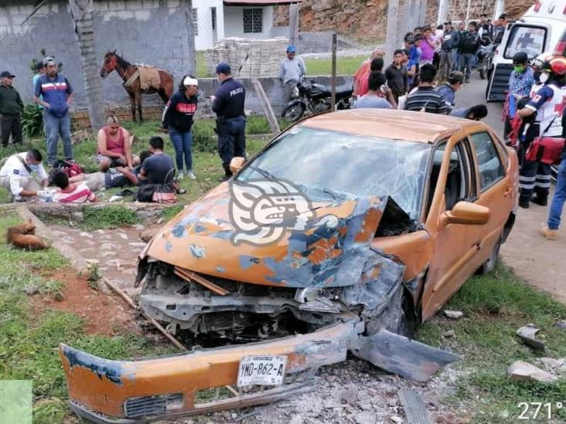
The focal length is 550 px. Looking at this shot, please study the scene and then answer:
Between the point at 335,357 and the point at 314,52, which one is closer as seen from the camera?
the point at 335,357

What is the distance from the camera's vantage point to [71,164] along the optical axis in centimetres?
903

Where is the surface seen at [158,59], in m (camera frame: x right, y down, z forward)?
(-3.00, -3.67, 13.29)

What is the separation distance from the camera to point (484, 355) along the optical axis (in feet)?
13.9

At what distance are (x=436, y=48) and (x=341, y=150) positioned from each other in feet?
42.3

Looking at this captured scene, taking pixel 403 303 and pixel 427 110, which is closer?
pixel 403 303

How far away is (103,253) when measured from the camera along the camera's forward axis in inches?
234

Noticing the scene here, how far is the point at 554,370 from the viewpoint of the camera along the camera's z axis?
4023 millimetres

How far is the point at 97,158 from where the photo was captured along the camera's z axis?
951 centimetres

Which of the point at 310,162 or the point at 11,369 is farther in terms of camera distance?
the point at 310,162

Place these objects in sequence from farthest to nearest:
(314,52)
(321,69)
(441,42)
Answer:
(314,52) > (321,69) > (441,42)

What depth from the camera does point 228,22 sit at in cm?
3016

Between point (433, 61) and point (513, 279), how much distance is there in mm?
10991

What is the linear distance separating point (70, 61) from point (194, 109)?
224 inches

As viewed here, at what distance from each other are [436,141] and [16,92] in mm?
8947

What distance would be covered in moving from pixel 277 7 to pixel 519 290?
35.5 metres

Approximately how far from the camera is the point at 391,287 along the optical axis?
3.48 m

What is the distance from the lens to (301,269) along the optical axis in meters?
3.28

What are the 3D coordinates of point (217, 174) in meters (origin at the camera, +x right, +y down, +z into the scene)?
(-1.10, -0.62, 9.29)

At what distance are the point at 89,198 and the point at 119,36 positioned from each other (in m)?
6.79

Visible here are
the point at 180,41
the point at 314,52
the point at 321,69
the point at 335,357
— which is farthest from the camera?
the point at 314,52

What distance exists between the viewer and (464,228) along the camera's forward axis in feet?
14.6

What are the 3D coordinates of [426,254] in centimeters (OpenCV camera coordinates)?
(98, 29, 378)
